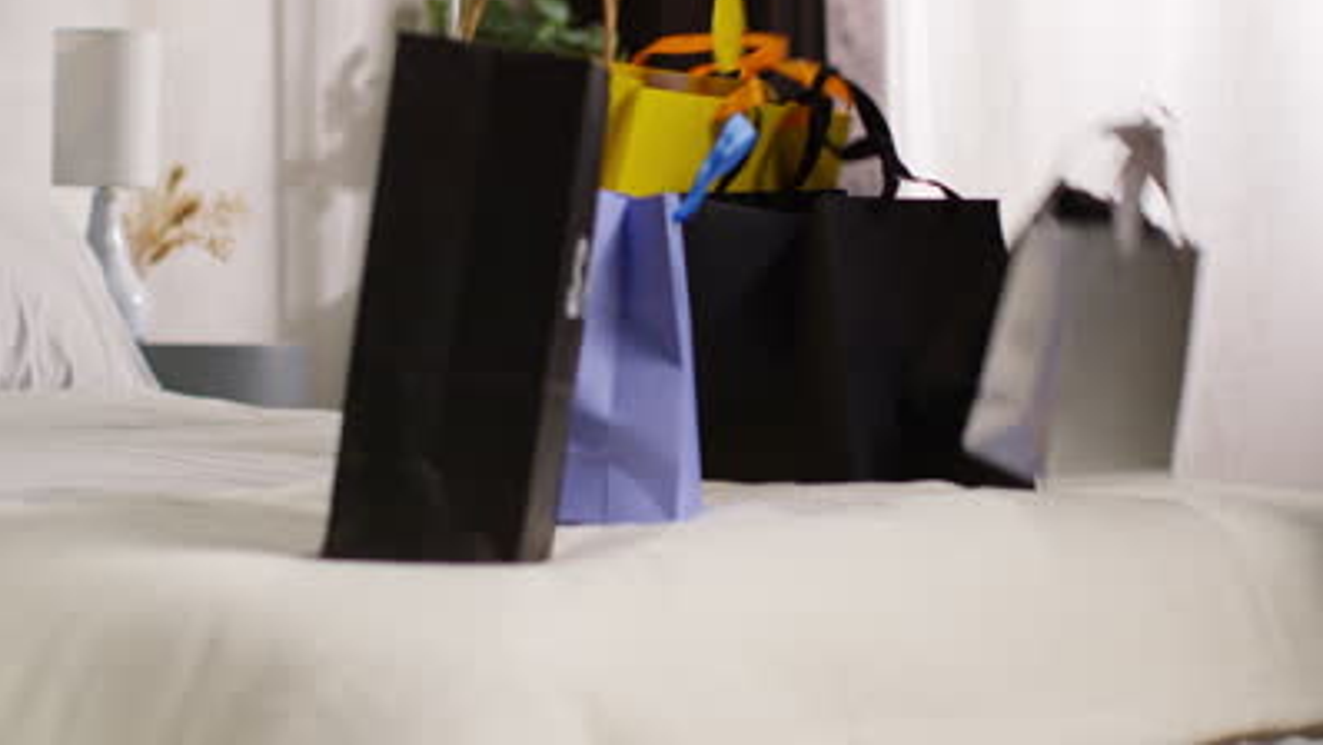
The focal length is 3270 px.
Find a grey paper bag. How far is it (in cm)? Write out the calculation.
Location: (1091, 334)
Endpoints: (1052, 480), (1148, 124)
Span in pixels = √((1148 - 1052)² + (480 - 124)²) = 369 px
Actual span ≈ 28.1 cm
Depth = focal length · actual span / span in pixels = 3270 · 28.1 / 369 = 249.0 cm
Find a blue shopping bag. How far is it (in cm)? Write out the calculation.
Location: (636, 374)
Endpoints: (629, 520), (639, 201)
Span in pixels = √((639 - 629)² + (520 - 201)²) = 319 px
Actual span ≈ 24.2 cm
Depth = focal length · actual span / span in pixels = 3270 · 24.2 / 319 = 248.1 cm
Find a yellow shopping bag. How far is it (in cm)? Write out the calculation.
Location: (703, 104)
Endpoints: (613, 68), (839, 164)
Span in pixels = √((839 - 613)² + (164 - 68)²) = 246 px
Actual span ≈ 22.6 cm
Depth = focal length · actual span / span in pixels = 3270 · 22.6 / 246 = 300.4 cm
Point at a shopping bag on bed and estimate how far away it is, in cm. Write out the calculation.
Location: (470, 304)
Endpoints: (430, 557), (510, 51)
Span in pixels = √((510 - 430)² + (557 - 51)²) = 512 px
Actual span ≈ 33.6 cm
Depth = focal length · actual span / span in pixels = 3270 · 33.6 / 512 = 214.6 cm
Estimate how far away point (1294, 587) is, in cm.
251.5
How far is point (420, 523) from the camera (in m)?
2.15
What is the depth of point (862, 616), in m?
2.23
